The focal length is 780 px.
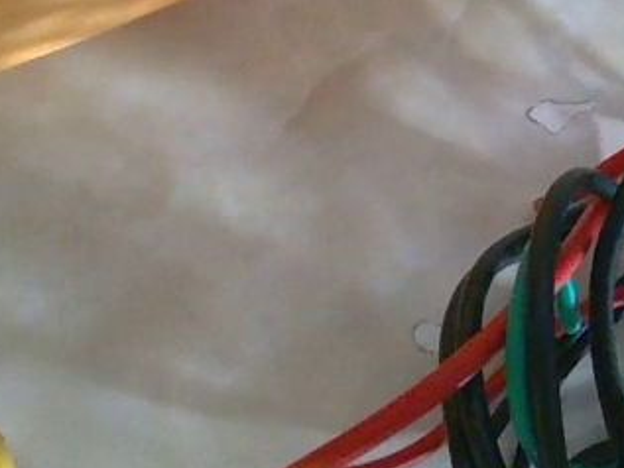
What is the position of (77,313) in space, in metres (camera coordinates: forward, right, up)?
(0.121, -0.035, -0.012)

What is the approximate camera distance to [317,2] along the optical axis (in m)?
0.142

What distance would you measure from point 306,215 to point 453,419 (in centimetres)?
5.0

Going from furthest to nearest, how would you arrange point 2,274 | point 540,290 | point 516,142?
point 516,142, point 2,274, point 540,290

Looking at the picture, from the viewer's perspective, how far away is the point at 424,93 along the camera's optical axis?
14.5 cm

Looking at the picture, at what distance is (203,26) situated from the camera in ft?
0.444

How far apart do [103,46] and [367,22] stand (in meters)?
0.048

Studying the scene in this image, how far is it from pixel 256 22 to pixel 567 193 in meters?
0.068

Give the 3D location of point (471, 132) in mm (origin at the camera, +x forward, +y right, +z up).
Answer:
(146, 31, 19)

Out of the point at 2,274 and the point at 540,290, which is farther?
the point at 2,274

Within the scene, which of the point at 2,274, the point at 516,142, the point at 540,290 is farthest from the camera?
the point at 516,142

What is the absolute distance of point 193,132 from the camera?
13.1cm

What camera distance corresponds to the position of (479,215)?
143mm

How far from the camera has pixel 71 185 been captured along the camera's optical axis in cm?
12.4

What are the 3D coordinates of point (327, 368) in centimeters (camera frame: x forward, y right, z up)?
(13.0, 0.3, -2.2)

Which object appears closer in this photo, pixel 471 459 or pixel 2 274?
pixel 471 459

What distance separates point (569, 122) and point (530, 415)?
8.4 centimetres

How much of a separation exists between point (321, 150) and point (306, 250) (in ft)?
0.060

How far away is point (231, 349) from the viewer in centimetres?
12.6

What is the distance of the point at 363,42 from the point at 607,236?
65mm

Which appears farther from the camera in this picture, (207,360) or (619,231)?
(207,360)

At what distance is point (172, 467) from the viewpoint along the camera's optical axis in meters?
0.120

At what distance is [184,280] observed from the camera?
4.96 inches
